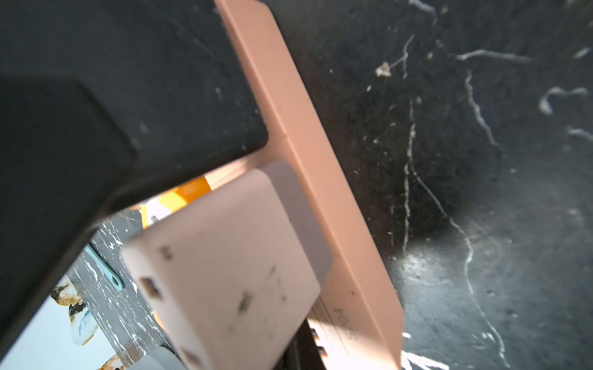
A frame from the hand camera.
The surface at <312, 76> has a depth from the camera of 0.075 m.
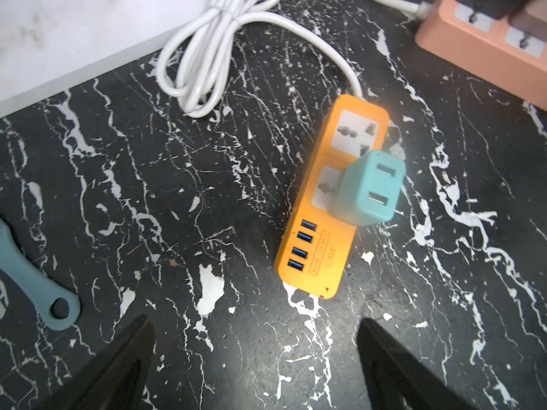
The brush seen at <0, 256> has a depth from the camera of 0.183 m.
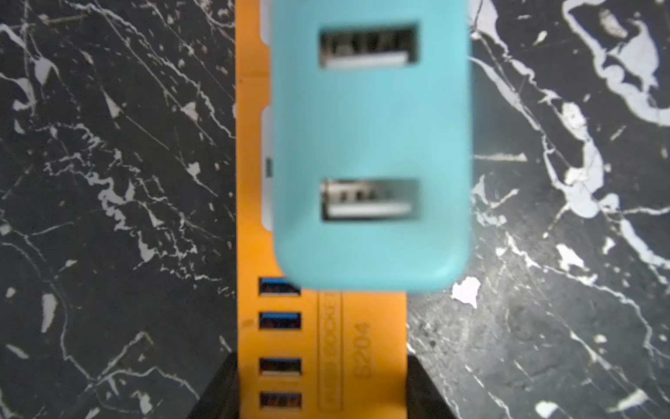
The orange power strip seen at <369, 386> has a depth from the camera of 0.078 m.
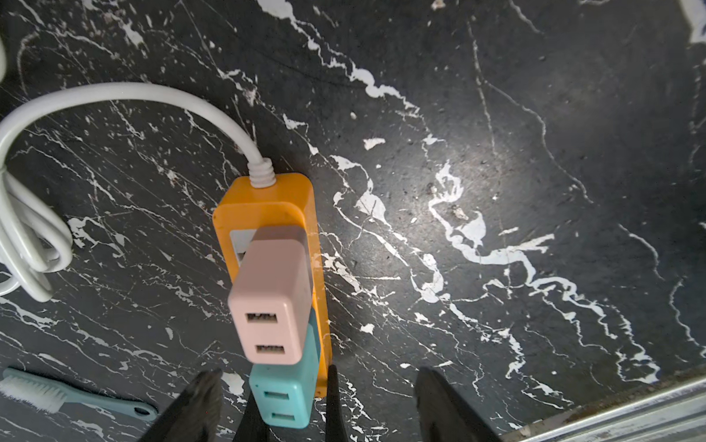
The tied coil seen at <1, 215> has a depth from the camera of 0.134 m.
